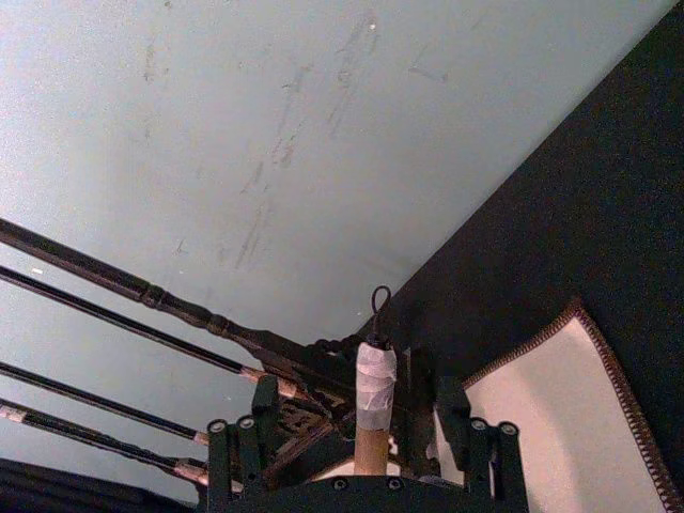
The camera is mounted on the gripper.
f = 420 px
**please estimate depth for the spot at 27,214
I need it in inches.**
16.9 inches

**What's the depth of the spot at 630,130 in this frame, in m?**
0.244 meters

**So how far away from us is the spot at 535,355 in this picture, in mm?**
234 millimeters

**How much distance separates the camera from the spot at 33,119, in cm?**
35.5 centimeters

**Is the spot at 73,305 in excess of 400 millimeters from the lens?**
No

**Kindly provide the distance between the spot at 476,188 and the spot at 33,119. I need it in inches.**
15.1 inches

